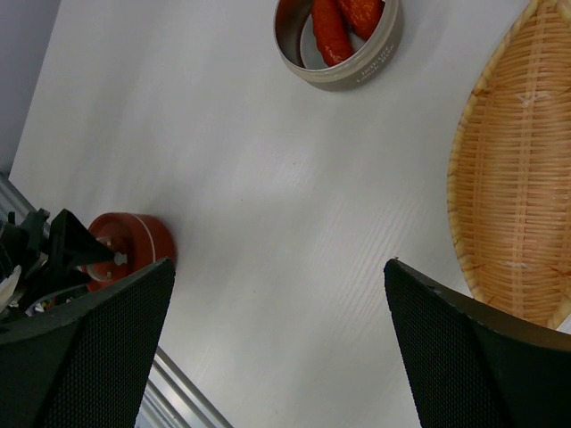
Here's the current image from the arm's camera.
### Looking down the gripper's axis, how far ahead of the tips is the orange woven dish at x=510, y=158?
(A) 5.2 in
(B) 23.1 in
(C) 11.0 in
(A)

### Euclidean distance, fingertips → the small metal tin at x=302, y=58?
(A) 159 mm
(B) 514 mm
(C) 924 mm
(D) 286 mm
(D)

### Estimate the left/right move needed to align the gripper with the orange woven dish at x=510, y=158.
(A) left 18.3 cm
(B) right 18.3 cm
(B)

